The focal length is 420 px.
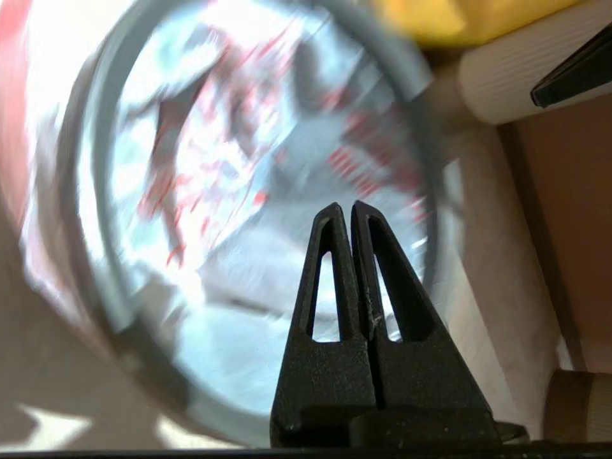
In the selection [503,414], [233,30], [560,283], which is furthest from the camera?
[560,283]

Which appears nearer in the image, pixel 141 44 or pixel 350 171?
pixel 141 44

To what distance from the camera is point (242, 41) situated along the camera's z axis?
224mm

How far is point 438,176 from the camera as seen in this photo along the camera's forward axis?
27.8 centimetres

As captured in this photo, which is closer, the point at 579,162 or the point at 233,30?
the point at 233,30

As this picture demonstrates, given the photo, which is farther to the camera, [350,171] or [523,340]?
[523,340]

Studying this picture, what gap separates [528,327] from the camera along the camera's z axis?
42.55 inches

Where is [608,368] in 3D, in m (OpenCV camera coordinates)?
(0.848, 0.391, 1.137)

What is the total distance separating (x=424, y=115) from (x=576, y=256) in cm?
100.8

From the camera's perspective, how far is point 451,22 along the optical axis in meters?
0.705

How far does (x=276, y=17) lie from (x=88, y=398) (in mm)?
378

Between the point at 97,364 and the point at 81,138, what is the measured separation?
333 mm

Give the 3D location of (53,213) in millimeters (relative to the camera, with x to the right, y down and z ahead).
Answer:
(-89, -6, 145)

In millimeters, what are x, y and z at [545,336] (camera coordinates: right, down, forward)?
(667, 300, 1137)

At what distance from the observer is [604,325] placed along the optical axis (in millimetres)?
1089

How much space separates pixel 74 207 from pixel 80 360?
314 mm

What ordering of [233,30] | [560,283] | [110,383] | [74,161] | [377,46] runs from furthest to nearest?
[560,283] → [110,383] → [377,46] → [233,30] → [74,161]

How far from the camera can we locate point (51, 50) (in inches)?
5.78

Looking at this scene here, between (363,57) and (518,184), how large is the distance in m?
0.968

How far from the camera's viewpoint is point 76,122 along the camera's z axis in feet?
0.468

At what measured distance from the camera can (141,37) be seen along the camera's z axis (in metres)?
0.158

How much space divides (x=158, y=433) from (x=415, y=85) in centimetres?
41.8

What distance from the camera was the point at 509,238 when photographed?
3.519ft
